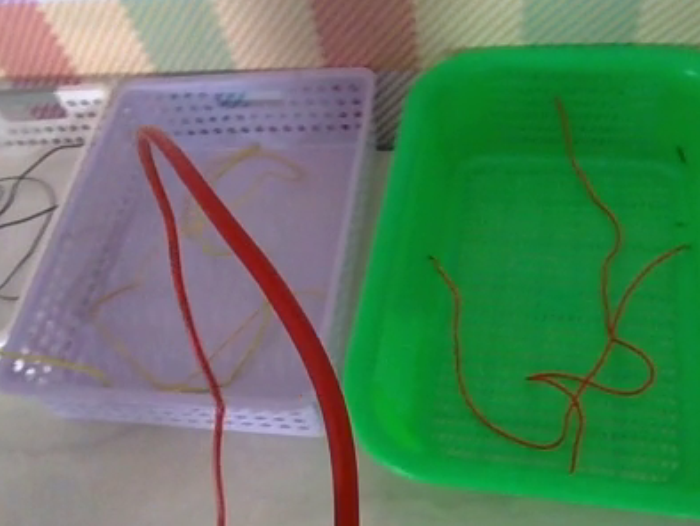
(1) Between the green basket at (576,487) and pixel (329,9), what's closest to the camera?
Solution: The green basket at (576,487)
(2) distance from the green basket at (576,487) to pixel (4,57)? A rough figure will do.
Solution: About 67cm
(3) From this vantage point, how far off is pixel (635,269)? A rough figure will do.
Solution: About 56cm
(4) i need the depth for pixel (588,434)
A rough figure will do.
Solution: About 49cm
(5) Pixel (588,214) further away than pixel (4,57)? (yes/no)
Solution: No
